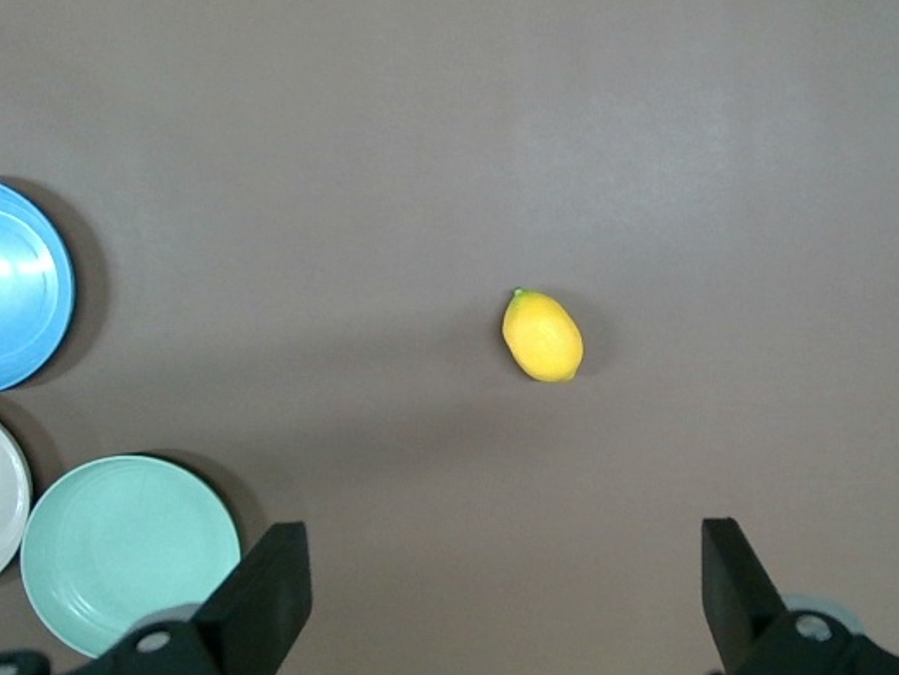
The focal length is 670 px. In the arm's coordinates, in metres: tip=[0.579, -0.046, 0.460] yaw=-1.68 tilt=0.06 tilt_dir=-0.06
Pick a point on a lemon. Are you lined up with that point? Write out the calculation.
Lemon: pixel (542, 337)
Spot straight below the gripper: (535, 326)
Offset right in the image ~ 0.006 m
Offset up in the image ~ -0.009 m
Image right, in the arm's axes = (cos(yaw), sin(yaw)) = (cos(-1.68), sin(-1.68)) = (-0.109, -0.994)
Image up, in the arm's axes = (-sin(yaw), cos(yaw)) = (0.994, -0.109)
Move = offset right * image right + offset up * image up = 0.006 * (-0.109, -0.994) + (-0.009) * (0.994, -0.109) = (-0.010, -0.005) m
Goal = tip + move = (0.579, -0.046) + (-0.010, -0.005) = (0.569, -0.051) m
Distance to move = sqrt((-0.010)**2 + (-0.005)**2) = 0.011 m
Lined up (within 0.02 m)? 0.011 < 0.02, so yes
